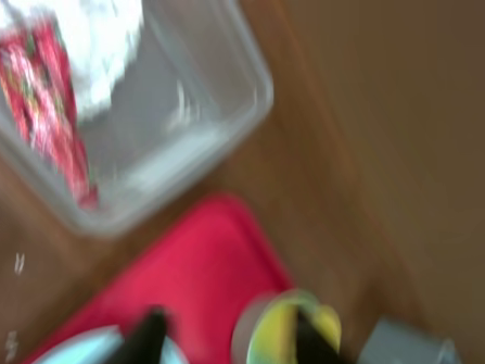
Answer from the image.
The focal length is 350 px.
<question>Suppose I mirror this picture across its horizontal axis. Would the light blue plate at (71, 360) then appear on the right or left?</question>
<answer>Left.</answer>
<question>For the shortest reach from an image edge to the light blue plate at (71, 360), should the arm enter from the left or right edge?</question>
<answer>Left.</answer>
